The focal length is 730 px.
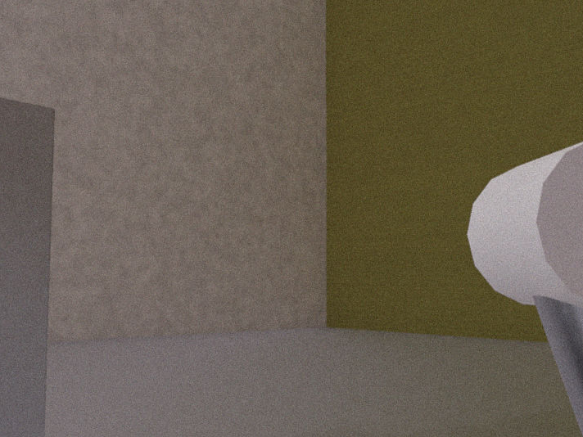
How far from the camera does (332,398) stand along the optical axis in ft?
5.774

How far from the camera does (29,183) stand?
0.580 m

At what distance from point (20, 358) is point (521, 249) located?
0.398 meters

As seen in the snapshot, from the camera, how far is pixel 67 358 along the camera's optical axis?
2.681m

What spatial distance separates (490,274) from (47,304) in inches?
14.26

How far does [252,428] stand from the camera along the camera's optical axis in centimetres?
140.1

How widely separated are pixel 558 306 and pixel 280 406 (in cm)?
135.9

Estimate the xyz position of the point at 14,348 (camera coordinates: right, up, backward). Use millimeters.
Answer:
(-214, -100, -563)

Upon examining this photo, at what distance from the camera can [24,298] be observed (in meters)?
0.572

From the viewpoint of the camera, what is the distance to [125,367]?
242.3 centimetres

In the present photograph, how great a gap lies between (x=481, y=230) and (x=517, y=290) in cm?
3.7

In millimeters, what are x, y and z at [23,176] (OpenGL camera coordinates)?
(-212, 33, -577)

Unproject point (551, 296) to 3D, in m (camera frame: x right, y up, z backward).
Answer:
(0.128, -0.038, -0.358)

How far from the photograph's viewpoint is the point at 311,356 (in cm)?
278.7

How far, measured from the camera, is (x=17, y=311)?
56.7cm

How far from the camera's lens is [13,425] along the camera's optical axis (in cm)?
55.9
